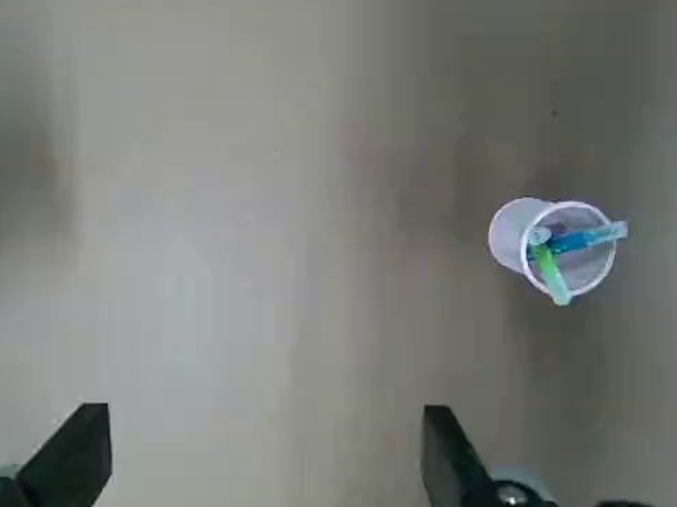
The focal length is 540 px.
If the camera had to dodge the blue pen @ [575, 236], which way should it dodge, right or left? left
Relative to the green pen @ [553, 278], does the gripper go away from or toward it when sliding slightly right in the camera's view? toward
